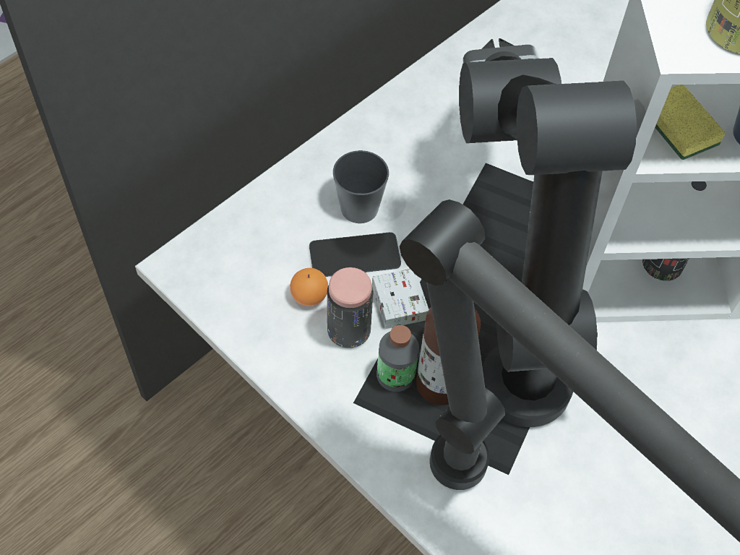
**Question:** Estimate how far from the lens the phone at (355, 253) is. Use centimetres. Round it.
**Answer:** 169 centimetres

**Question:** In the actual world, the surface at (717, 294) is how far from the bottle at (397, 359) in centimetres? Round it.
**Answer:** 55 centimetres

**Question:** From this vantage point, how far off is the jar at (349, 307) in centimetres? Round it.
**Answer:** 150 centimetres

**Question:** I'd like the distance from the camera to the sponge at (687, 124). Use centimetres. Round it.
**Answer:** 133 centimetres

**Question:** i need the depth for the bottle at (397, 359)
Use centimetres. Round it.
**Answer:** 149 centimetres

**Question:** From this vantage point, how far off is the surface at (22, 72) in centimetres? Round it.
**Answer:** 280 centimetres

**Question:** I'd like the distance from the camera to the surface at (334, 302). Use centimetres. Round it.
**Answer:** 151 centimetres

**Question:** What distance is the surface at (522, 498) from the camera at in centimetres? Round it.
**Answer:** 148 centimetres

